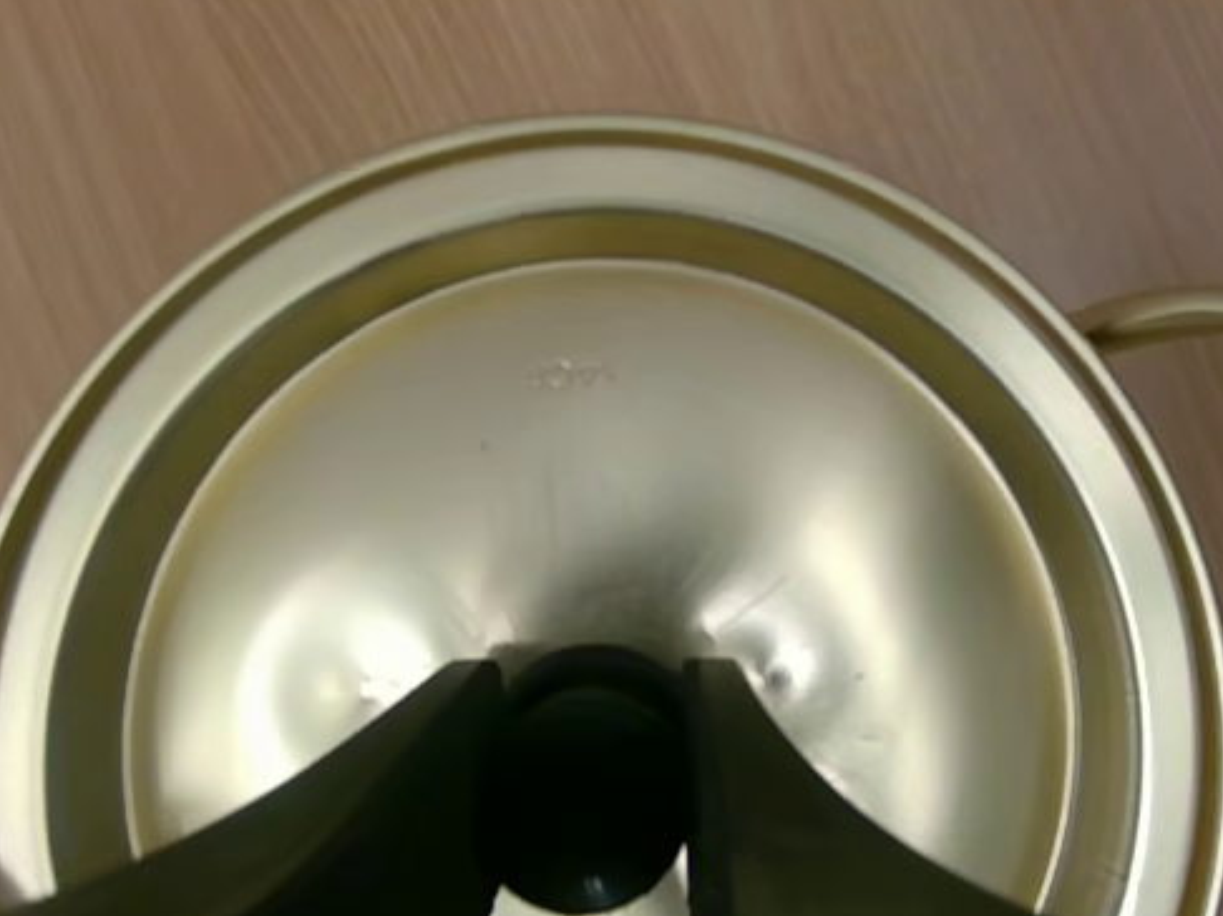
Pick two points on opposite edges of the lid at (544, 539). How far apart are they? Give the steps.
True size ≈ 17.1 cm
Endpoints: (17, 490), (1210, 603)
Size in pixels = √((1210 - 17)² + (603 - 490)²) = 1198 px
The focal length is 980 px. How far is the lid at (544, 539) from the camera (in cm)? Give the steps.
Distance from the camera = focal length · true size / size in pixels = 980 · 17.1 / 1198 = 14.0 cm
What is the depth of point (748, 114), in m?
0.213
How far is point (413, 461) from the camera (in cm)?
14.0
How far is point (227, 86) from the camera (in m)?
0.204
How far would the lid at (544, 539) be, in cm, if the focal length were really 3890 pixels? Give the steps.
Distance from the camera = focal length · true size / size in pixels = 3890 · 17.1 / 1198 = 55.5 cm
